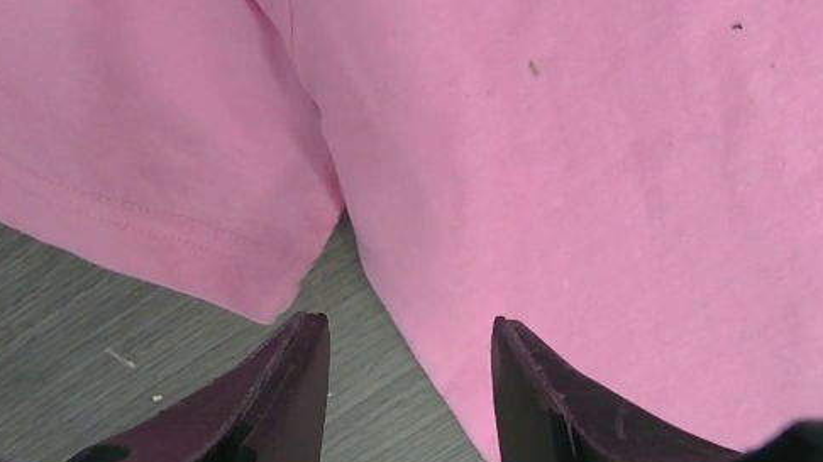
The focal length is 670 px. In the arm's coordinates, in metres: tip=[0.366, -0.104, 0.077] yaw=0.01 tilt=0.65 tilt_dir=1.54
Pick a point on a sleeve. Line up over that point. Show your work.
Sleeve: pixel (92, 90)
Spot straight below the gripper: (404, 262)
Gap right in the image ≈ -0.090 m
Gap up in the image ≈ 0.052 m
Image right, in the arm's axes = (cos(yaw), sin(yaw)) = (cos(0.01), sin(0.01)) = (1.000, 0.010)
Image up, in the arm's axes = (-sin(yaw), cos(yaw)) = (-0.010, 1.000)
Move = gap right · image right + gap up · image up = -0.090 · (1.000, 0.010) + 0.052 · (-0.010, 1.000) = (-0.091, 0.051) m
Target = tip + move = (0.366, -0.104) + (-0.091, 0.051) = (0.275, -0.053) m
Length of the move = √((-0.091)² + 0.051²) = 0.104 m
Lined up to begin with (within 0.02 m)? 0.104 ≥ 0.02, so no
